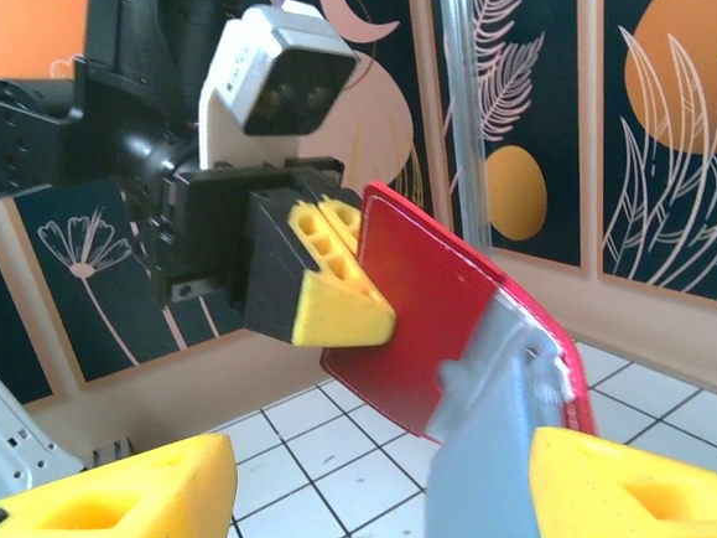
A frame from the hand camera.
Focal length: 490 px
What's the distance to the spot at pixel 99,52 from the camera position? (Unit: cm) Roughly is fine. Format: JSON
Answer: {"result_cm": 25}
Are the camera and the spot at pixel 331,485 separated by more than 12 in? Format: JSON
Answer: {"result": true}
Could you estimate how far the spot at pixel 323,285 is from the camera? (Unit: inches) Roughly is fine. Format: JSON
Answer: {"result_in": 7}
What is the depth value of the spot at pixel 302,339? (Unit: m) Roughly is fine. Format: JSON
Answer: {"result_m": 0.19}
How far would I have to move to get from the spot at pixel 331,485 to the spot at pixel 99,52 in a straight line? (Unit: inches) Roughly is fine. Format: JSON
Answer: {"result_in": 21}
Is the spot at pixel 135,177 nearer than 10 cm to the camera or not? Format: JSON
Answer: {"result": false}
